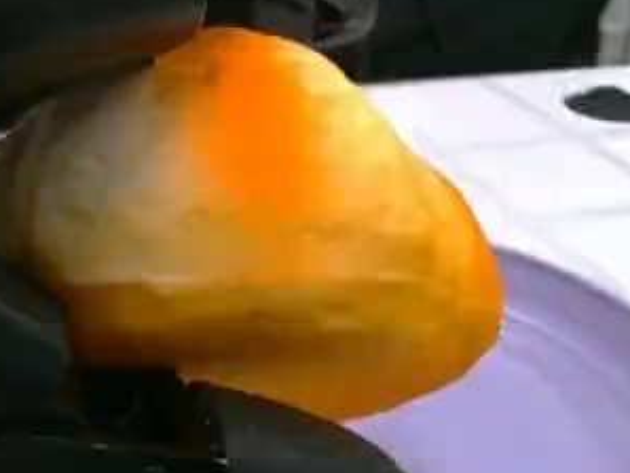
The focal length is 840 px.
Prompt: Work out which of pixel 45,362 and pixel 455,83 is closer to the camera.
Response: Pixel 45,362 is nearer the lens.

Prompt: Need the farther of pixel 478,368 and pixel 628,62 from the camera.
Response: Pixel 628,62, by depth.

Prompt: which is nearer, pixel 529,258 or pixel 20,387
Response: The closer one is pixel 20,387.

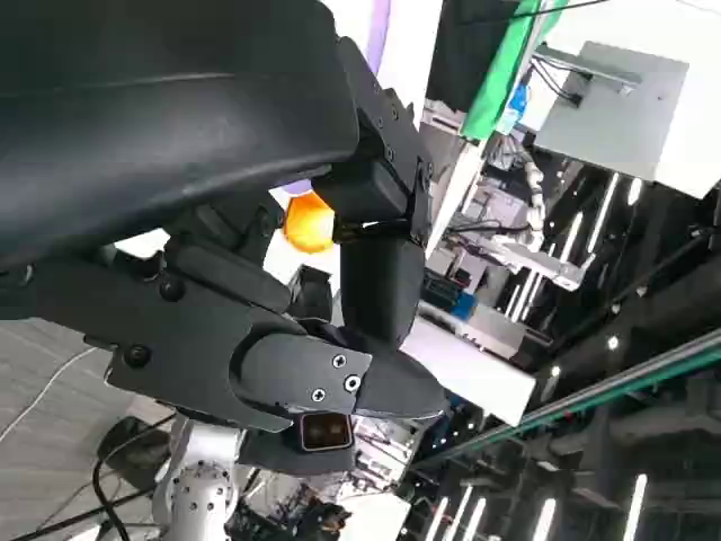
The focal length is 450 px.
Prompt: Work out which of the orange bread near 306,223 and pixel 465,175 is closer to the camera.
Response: The orange bread near 306,223 is nearer the lens.

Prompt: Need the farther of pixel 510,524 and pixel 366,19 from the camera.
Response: Pixel 510,524, by depth.

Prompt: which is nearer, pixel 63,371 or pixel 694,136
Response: The closer one is pixel 63,371.

